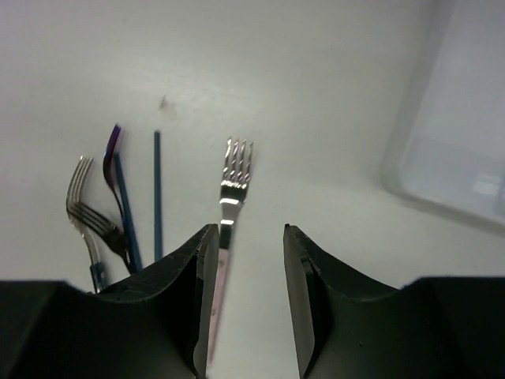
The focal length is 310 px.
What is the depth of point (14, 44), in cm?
28.5
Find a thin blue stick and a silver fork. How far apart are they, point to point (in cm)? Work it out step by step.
Thin blue stick: at (129, 220), depth ~ 28.1 cm
Silver fork: at (233, 183), depth ~ 27.7 cm
Offset across the image ~ 10.1 cm
Depth offset = 28.1 - 27.7 = 0.4 cm
Straight-line distance = sqrt(offset across the image**2 + depth offset**2) = sqrt(10.1**2 + 0.4**2) = 10.1 cm
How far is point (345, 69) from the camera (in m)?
0.27
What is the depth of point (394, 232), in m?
0.27
